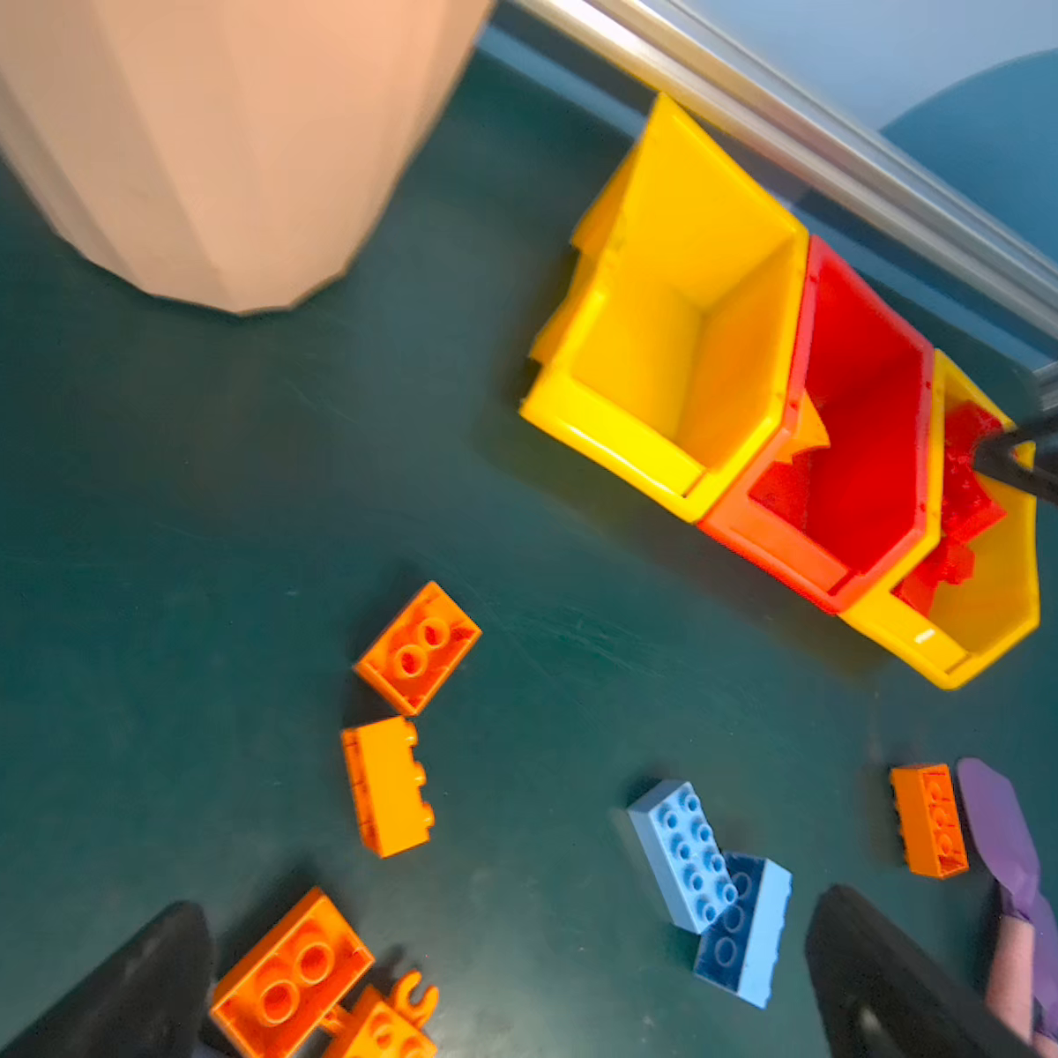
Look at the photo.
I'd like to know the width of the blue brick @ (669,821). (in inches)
1.4 in.
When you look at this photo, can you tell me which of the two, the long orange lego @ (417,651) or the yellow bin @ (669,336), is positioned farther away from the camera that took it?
The yellow bin.
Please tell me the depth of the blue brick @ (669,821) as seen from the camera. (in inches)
12.0 in.
